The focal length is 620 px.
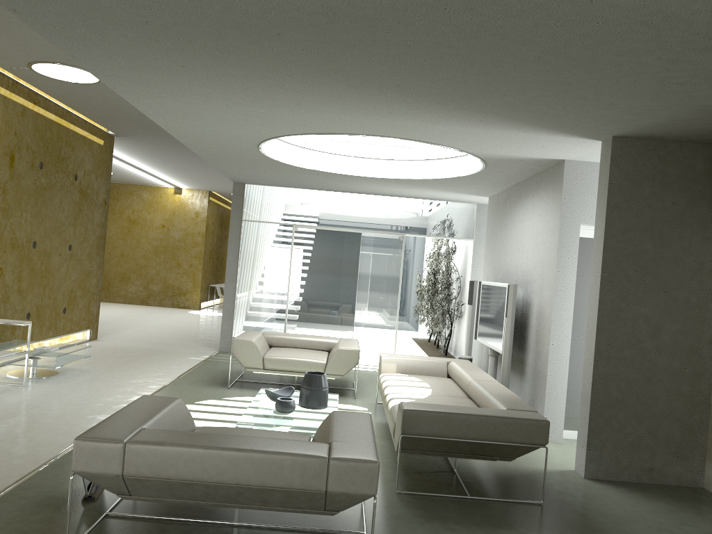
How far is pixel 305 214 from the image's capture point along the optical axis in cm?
983

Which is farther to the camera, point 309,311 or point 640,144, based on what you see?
point 309,311

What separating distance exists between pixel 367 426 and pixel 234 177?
6368 millimetres

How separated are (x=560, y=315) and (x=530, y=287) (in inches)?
31.9

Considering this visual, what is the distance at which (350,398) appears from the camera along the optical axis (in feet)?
23.2

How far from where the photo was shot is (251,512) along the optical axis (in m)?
3.66

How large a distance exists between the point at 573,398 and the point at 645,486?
1357 mm

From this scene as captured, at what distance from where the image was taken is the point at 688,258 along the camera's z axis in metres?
4.86

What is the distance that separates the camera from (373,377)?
8.58 m

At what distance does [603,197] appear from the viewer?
16.1ft

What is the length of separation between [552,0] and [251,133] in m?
3.79

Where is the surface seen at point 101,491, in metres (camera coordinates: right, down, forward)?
(-1.55, 1.36, 3.74)

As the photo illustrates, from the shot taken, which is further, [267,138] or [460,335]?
[460,335]

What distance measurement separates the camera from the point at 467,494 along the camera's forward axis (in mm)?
4230

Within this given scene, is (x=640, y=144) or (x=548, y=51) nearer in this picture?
(x=548, y=51)

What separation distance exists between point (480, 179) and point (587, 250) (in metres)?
1.83

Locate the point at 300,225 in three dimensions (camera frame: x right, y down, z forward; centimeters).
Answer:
(-88, -66, 977)

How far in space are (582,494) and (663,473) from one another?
2.88 feet

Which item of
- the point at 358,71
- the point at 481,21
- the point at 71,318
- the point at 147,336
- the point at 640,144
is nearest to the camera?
the point at 481,21

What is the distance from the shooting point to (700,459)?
486cm

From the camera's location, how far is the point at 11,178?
7098 millimetres

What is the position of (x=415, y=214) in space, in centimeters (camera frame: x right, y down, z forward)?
(95, -84, 986)

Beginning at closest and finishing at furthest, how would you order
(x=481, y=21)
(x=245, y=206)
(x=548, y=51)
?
1. (x=481, y=21)
2. (x=548, y=51)
3. (x=245, y=206)
